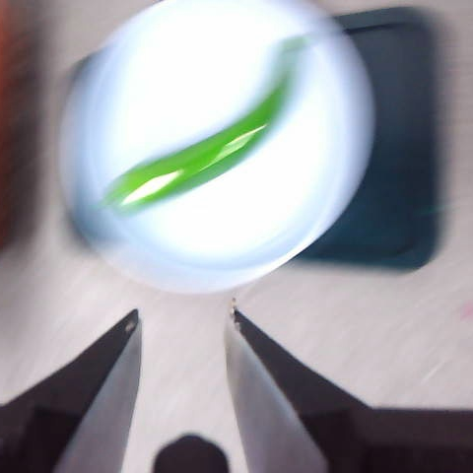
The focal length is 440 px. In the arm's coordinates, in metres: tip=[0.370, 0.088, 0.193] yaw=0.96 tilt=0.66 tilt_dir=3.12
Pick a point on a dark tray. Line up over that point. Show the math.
Dark tray: pixel (387, 227)
Going straight down, the gripper lands at: (287, 316)
Error right in the image ~ 0.063 m
Error up in the image ~ 0.055 m
Image right, in the arm's axes = (cos(yaw), sin(yaw)) = (cos(0.96), sin(0.96)) = (0.574, 0.819)
Image up, in the arm's axes = (-sin(yaw), cos(yaw)) = (-0.819, 0.574)
Move = error right * image right + error up * image up = 0.063 * (0.574, 0.819) + 0.055 * (-0.819, 0.574) = (-0.009, 0.083) m
Target = tip + move = (0.370, 0.088) + (-0.009, 0.083) = (0.361, 0.171) m
Distance to move = sqrt((-0.009)**2 + 0.083**2) = 0.083 m
Lined up before the move (within 0.02 m)? 0.083 >= 0.02, so no
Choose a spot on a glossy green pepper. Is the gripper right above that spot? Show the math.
Glossy green pepper: pixel (179, 171)
Going straight down, the gripper lands at: (287, 316)
Error right in the image ~ -0.062 m
Error up in the image ~ 0.095 m
Image right, in the arm's axes = (cos(yaw), sin(yaw)) = (cos(0.96), sin(0.96)) = (0.574, 0.819)
Image up, in the arm's axes = (-sin(yaw), cos(yaw)) = (-0.819, 0.574)
Move = error right * image right + error up * image up = -0.062 * (0.574, 0.819) + 0.095 * (-0.819, 0.574) = (-0.113, 0.004) m
Target = tip + move = (0.370, 0.088) + (-0.113, 0.004) = (0.257, 0.092) m
Distance to move = sqrt((-0.113)**2 + 0.004**2) = 0.113 m
Lined up (within 0.02 m)? 0.113 >= 0.02, so no
